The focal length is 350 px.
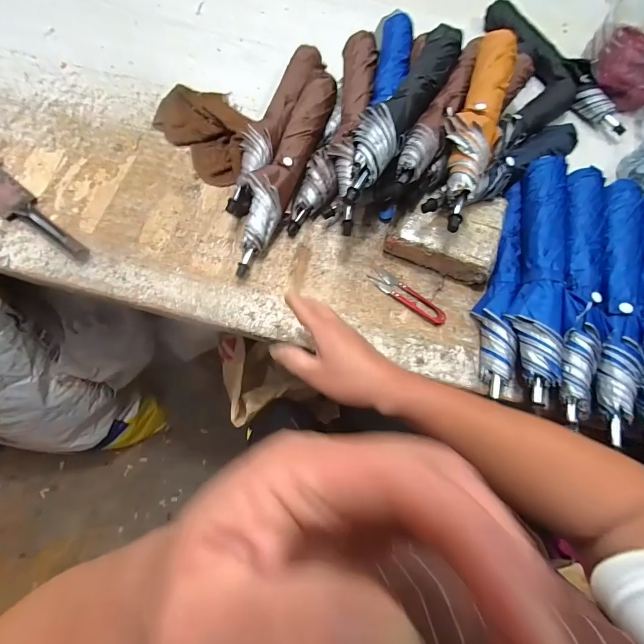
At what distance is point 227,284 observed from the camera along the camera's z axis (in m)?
0.464

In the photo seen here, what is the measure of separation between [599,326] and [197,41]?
0.795 m

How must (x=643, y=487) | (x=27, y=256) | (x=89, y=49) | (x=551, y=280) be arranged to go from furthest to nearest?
(x=89, y=49), (x=27, y=256), (x=551, y=280), (x=643, y=487)

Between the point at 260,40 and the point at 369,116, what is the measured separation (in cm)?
38.7

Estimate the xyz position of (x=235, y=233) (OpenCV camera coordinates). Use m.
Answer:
(-0.122, -0.125, 0.493)

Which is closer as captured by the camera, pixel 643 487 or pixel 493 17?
pixel 643 487

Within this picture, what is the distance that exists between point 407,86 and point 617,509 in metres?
0.493

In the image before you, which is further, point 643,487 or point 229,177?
point 229,177

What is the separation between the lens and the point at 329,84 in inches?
20.80

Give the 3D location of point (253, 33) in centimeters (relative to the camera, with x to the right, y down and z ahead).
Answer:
(-12.9, -54.5, 65.5)

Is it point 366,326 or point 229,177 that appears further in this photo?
point 229,177

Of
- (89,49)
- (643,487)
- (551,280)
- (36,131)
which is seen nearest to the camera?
(643,487)

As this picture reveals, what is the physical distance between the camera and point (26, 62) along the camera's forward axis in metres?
0.596

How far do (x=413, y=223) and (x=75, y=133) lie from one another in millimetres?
542

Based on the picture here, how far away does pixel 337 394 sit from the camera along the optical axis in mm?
298

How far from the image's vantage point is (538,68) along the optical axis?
63.4cm

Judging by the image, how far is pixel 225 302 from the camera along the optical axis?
17.91 inches

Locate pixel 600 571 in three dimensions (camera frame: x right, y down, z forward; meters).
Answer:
(0.160, 0.143, 0.199)

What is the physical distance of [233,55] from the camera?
2.069ft

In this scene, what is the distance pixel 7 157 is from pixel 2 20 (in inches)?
13.58

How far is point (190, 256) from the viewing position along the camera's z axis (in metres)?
0.478

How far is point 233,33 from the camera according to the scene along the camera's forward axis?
651 mm

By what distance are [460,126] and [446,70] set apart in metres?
0.132
